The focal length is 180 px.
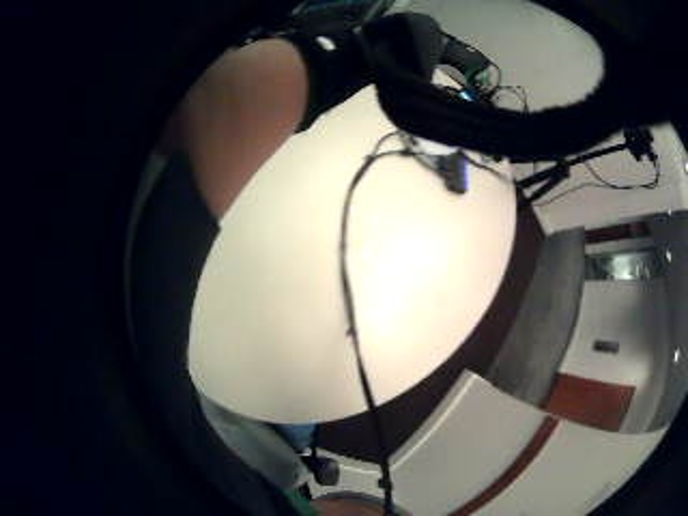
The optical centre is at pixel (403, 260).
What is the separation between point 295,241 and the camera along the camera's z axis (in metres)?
0.205

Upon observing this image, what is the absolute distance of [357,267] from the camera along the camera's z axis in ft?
0.761

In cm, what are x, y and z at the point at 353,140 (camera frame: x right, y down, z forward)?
(-8.2, -19.8, 24.2)

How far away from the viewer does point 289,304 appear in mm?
195

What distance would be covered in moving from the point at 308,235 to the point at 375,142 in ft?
0.626

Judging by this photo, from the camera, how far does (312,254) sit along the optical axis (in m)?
0.212

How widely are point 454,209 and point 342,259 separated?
0.202 m

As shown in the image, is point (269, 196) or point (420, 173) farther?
point (420, 173)

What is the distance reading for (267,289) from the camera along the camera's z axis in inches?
7.34

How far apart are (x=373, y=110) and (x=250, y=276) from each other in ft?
1.173

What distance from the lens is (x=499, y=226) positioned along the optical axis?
0.328 m

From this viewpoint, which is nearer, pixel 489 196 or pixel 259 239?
pixel 259 239

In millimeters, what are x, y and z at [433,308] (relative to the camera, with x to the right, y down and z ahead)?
(46, 74, 262)

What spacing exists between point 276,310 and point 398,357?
0.186m

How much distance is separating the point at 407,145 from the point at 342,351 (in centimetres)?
35.3

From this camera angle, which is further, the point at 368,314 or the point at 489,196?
the point at 489,196

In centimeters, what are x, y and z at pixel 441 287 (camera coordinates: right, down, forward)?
(6.0, 4.2, 26.9)

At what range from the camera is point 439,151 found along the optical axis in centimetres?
29.2

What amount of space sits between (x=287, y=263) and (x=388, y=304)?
14.9 cm

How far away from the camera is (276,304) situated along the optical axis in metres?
0.188

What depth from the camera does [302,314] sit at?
0.199 metres
